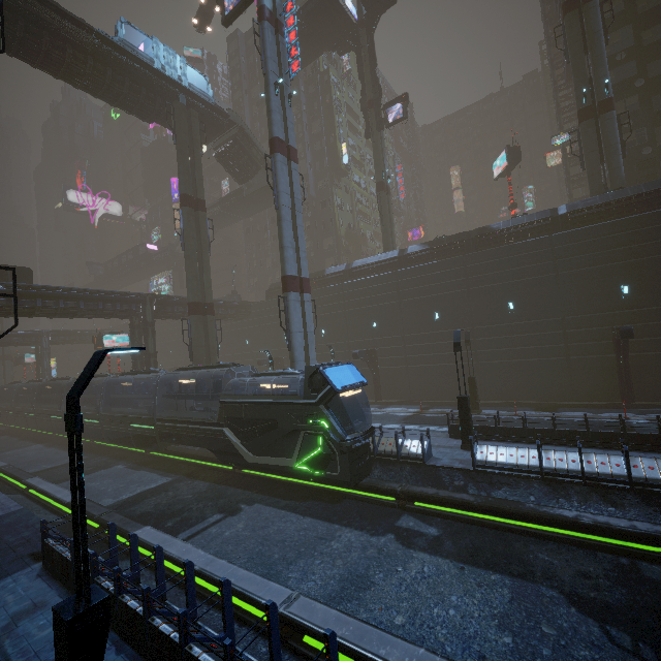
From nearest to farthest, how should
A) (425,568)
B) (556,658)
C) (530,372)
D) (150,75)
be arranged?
(556,658) < (425,568) < (530,372) < (150,75)

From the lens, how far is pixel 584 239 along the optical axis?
22.7 meters

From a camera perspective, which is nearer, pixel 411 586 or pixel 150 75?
pixel 411 586

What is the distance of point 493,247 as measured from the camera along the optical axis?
86.1 feet

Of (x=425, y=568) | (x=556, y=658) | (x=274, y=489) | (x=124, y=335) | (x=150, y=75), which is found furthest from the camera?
(x=124, y=335)

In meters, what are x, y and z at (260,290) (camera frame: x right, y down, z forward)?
(-11.71, -6.68, 55.50)

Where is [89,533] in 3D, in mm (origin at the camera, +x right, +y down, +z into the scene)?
(-9674, 8141, 13258)

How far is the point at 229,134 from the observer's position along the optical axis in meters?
36.2

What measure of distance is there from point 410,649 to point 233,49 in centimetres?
7803

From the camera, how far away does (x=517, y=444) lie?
15.5 m

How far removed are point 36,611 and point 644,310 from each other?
3082 cm

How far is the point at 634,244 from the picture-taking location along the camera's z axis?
21.3 meters

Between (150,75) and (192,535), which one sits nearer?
(192,535)

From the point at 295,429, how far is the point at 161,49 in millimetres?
36033

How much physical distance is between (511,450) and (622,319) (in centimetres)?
1561

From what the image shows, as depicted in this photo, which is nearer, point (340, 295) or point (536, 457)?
point (536, 457)

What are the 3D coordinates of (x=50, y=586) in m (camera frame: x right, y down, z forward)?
(-7.21, 6.57, 8.49)

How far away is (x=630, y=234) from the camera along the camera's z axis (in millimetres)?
21281

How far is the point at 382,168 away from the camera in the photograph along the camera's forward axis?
34969 millimetres

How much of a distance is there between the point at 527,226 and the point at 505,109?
242 feet

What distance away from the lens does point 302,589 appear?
9.02 metres

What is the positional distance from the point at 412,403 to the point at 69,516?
2318 cm

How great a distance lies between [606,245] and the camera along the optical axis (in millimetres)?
21953
